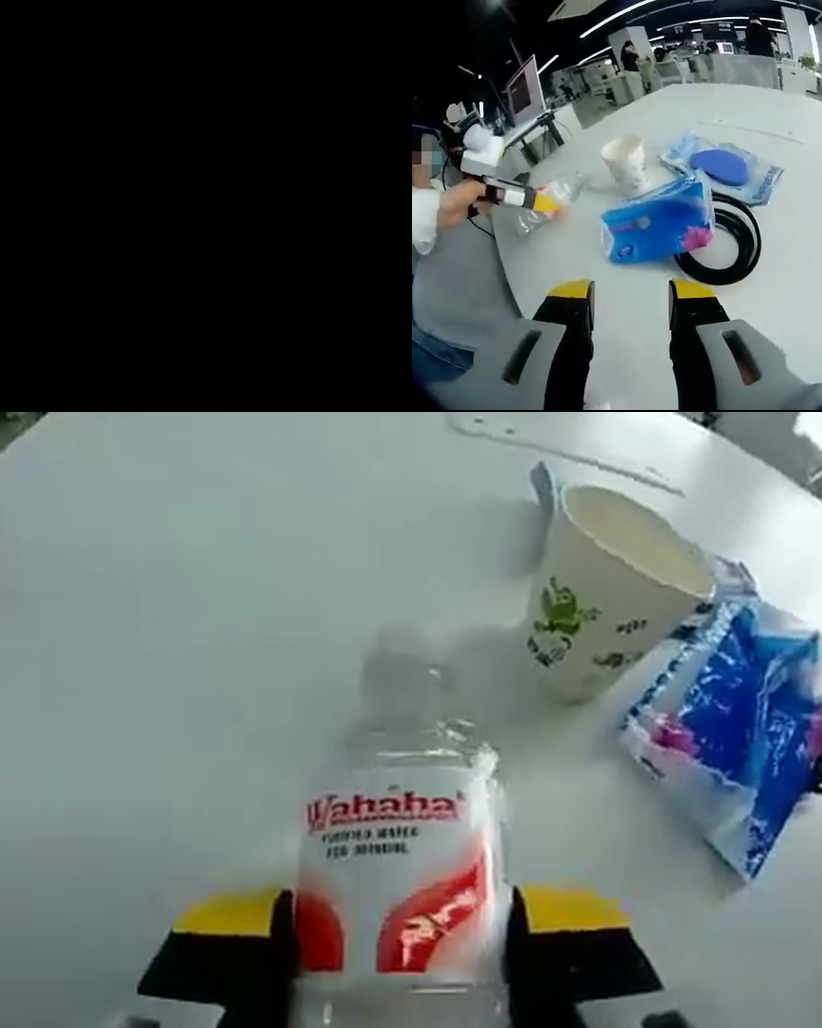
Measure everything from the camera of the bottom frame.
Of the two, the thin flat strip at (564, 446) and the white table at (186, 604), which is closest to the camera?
It looks like the white table is nearer.
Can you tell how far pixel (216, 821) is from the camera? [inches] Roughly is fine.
Around 6 inches.
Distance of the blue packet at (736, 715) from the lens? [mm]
Roughly 191 millimetres.
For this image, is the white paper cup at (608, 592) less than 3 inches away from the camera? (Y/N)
N.
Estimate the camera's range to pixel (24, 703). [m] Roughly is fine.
The camera is 0.15 metres from pixel (24, 703).
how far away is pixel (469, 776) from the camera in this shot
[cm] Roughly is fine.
It's 10 centimetres away.
